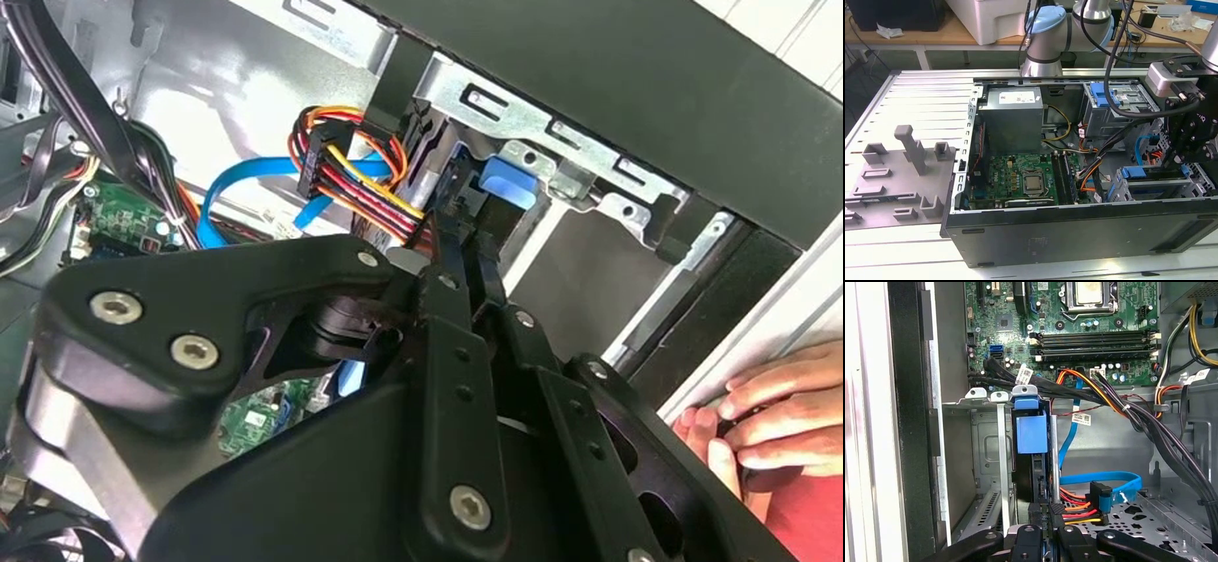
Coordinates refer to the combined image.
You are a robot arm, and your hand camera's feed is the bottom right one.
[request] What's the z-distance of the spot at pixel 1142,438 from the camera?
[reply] 31.9cm.
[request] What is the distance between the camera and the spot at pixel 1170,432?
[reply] 22.4cm.
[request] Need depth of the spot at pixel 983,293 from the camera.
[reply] 29.4cm.
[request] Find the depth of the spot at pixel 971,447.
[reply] 31.0cm.
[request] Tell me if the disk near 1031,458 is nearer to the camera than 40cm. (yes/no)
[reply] Yes.
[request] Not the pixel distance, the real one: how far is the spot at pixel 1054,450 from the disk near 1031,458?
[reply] 1.9cm.
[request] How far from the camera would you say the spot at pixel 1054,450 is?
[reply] 17.5cm.
